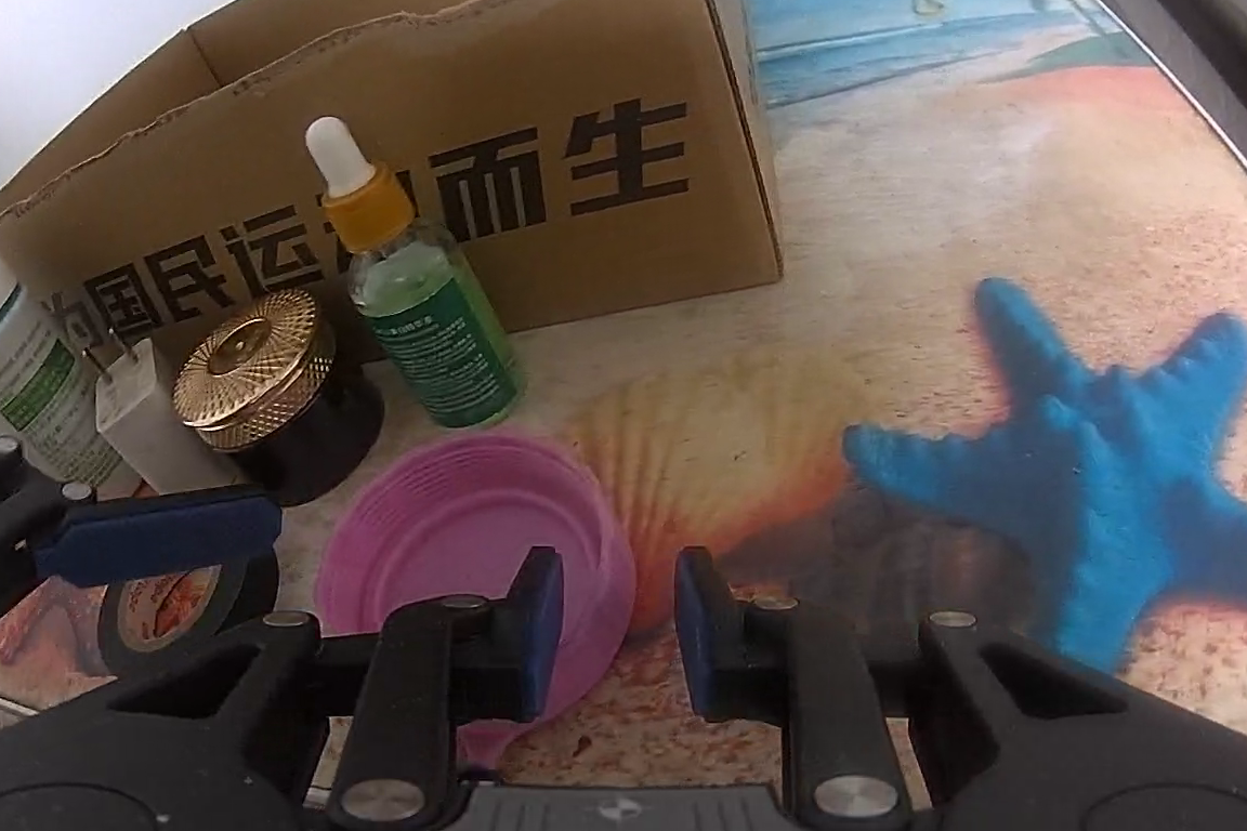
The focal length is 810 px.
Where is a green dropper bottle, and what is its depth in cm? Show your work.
Pixel: (419, 297)
Endpoints: (353, 300), (455, 243)
Size in pixels = √((455 − 353)² + (300 − 243)²) = 117 px
Real size ≈ 3.1 cm
Depth = focal length × real size / size in pixels = 810 × 3.1 / 117 = 21.5 cm
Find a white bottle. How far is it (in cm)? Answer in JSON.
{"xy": [4, 365], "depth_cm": 22.4}
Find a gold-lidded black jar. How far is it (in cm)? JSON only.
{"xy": [268, 394], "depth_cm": 21.0}
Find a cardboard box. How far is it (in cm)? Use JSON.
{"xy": [539, 48], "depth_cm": 18.8}
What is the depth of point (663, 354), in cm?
23.5
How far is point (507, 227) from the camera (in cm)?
23.0
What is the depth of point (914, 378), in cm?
19.9
